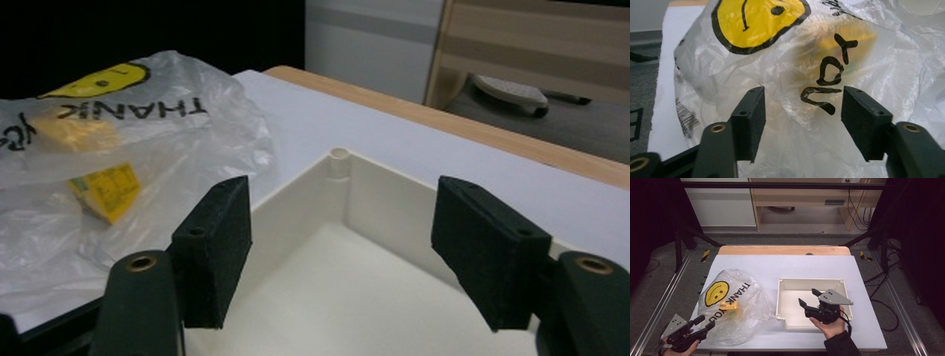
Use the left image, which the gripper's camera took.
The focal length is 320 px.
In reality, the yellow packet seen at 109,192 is sixty-one millimetres wide.
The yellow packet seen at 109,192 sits three hundred five millimetres from the camera.
